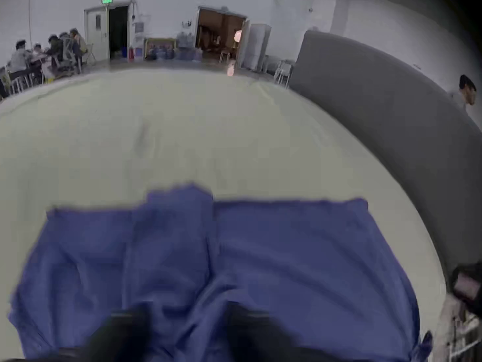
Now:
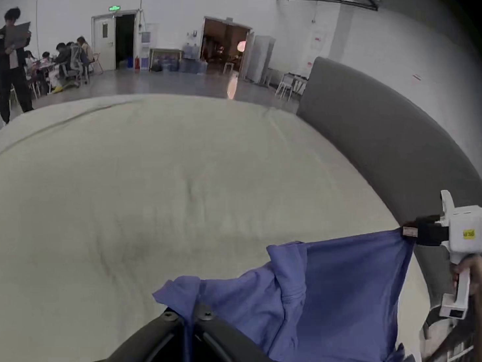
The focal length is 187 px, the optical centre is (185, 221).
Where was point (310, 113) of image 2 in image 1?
[302, 84]
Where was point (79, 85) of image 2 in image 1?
[71, 75]
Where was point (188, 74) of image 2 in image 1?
[182, 61]
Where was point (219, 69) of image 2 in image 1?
[215, 58]
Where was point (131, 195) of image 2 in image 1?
[76, 142]
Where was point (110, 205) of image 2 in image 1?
[51, 153]
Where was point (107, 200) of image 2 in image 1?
[51, 149]
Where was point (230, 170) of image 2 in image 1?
[200, 117]
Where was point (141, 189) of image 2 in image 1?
[89, 136]
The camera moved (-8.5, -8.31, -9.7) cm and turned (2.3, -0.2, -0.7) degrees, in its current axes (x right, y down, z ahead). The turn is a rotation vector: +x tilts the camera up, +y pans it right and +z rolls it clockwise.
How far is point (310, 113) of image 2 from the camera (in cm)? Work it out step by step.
Same point in image 1: (302, 84)
Lens distortion: too large to triangulate
Depth ≈ 92.2 cm
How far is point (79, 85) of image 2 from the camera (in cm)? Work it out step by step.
Same point in image 1: (71, 75)
Lens distortion: too large to triangulate
Depth ≈ 304.2 cm
